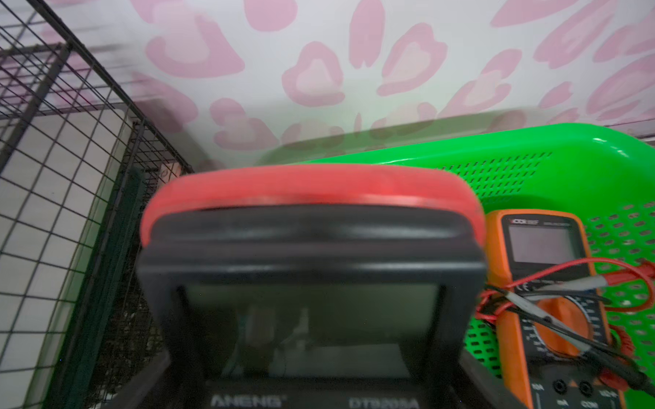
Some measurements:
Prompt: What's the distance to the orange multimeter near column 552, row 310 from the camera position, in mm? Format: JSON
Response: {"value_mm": 213}

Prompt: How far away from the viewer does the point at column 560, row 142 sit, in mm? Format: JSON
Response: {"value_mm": 218}

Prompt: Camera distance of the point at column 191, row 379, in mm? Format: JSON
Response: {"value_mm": 61}

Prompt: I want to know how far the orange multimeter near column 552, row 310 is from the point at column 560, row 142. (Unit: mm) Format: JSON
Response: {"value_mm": 132}

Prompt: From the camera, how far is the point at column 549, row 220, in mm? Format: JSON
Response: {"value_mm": 240}

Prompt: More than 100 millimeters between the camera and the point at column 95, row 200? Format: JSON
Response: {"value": true}

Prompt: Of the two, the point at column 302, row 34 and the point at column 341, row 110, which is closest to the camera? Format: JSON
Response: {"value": "point at column 302, row 34"}

